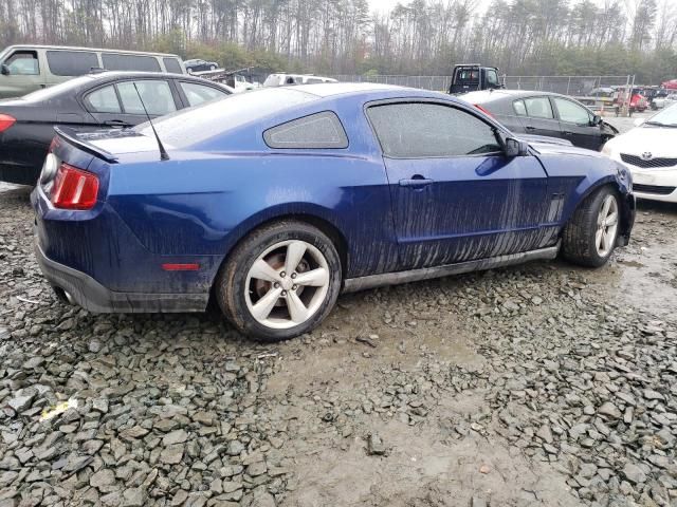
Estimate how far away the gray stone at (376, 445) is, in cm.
227.1
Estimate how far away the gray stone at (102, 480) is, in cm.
202.5
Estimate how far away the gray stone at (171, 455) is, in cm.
216.6
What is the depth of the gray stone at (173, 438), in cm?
225.8
